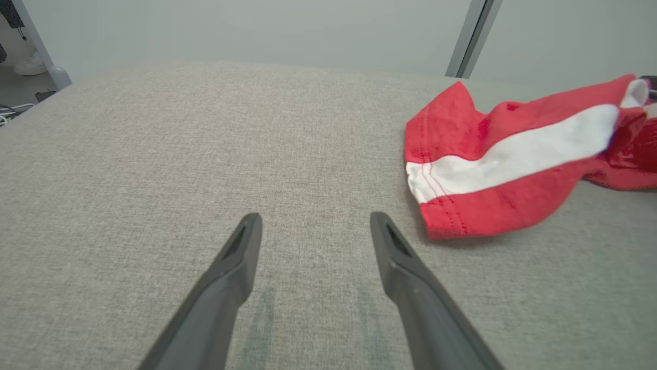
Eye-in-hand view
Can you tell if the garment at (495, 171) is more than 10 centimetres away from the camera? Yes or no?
Yes
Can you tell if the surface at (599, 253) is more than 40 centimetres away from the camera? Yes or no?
No
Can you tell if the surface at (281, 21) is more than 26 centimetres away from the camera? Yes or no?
Yes
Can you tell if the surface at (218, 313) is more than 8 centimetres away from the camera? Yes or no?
No
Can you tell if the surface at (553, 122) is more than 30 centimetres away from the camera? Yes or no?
No
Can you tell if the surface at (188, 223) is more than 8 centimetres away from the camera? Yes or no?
Yes
